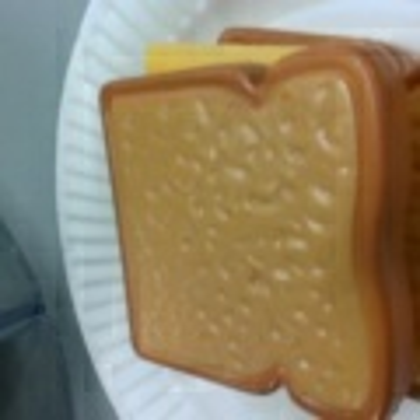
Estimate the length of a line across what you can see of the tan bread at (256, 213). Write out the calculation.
True size ~ 7.4 cm
Opposite edges: (253, 77), (262, 388)
Size in pixels = sqrt((262 - 253)**2 + (388 - 77)**2) = 311 px
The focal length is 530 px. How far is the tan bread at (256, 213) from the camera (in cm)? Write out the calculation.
Distance from the camera = focal length * true size / size in pixels = 530 * 7.4 / 311 = 12.6 cm
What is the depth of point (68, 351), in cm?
26.1
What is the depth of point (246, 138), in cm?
12.0
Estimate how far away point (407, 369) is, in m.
0.118
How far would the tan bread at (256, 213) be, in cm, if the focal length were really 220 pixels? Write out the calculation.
Distance from the camera = focal length * true size / size in pixels = 220 * 7.4 / 311 = 5.2 cm
